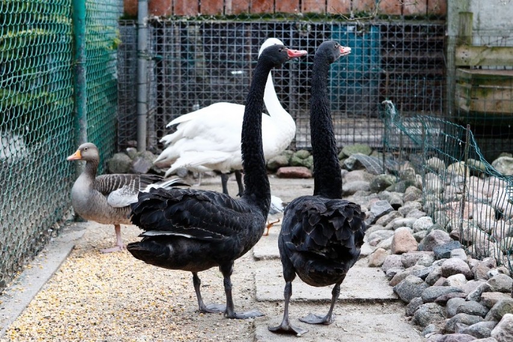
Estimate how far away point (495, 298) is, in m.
4.29
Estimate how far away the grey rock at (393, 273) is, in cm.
543.8
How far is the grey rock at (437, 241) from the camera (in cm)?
564.8
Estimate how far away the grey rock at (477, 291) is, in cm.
444.5
